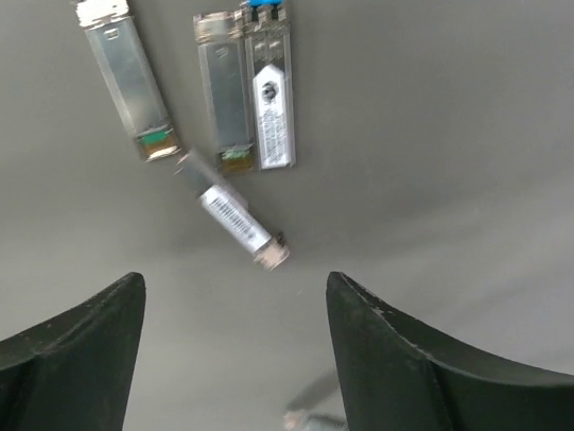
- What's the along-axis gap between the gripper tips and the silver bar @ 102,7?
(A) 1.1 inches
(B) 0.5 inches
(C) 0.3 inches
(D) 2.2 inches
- (D) 2.2 inches
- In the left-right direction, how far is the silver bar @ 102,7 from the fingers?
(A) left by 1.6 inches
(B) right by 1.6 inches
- (A) left by 1.6 inches
